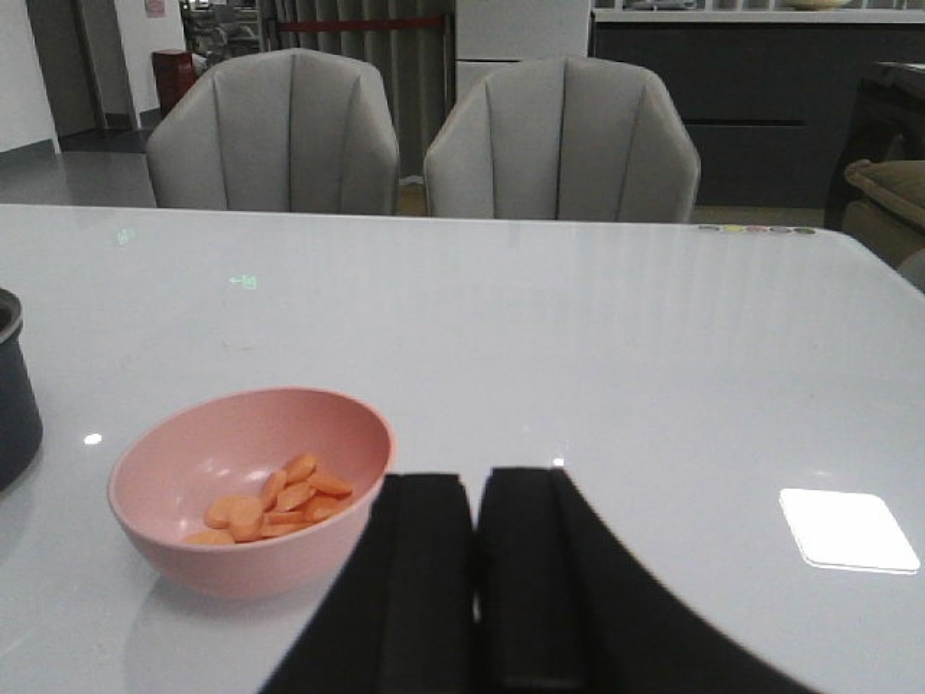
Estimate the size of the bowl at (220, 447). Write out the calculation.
Real size ≈ 12.4 cm
Edge pixels: (127, 535), (393, 447)
Apparent size = sqrt((393 - 127)^2 + (535 - 447)^2) = 280 px
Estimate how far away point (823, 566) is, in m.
0.35
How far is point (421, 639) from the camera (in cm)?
7.7
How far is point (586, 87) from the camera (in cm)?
115.5
